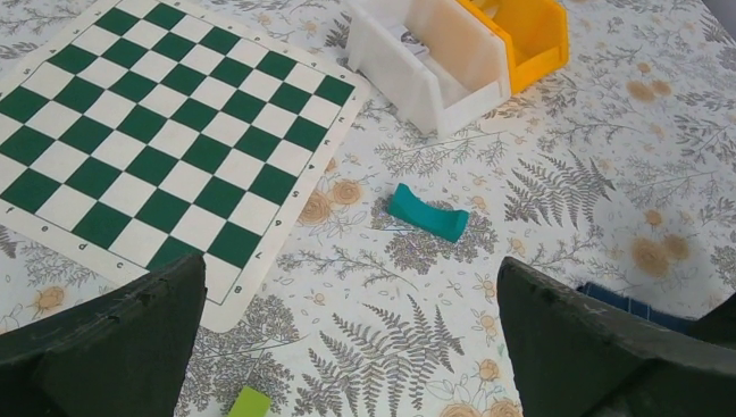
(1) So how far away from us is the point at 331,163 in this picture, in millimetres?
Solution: 508
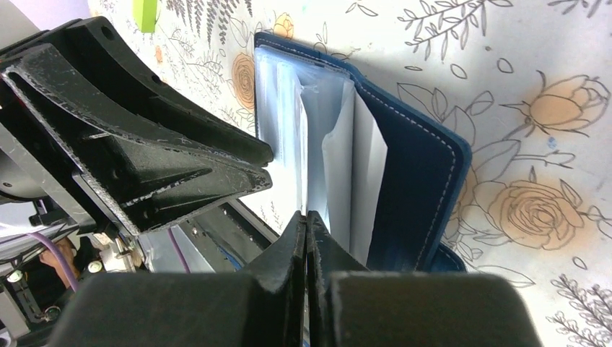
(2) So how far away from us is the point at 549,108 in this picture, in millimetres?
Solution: 99
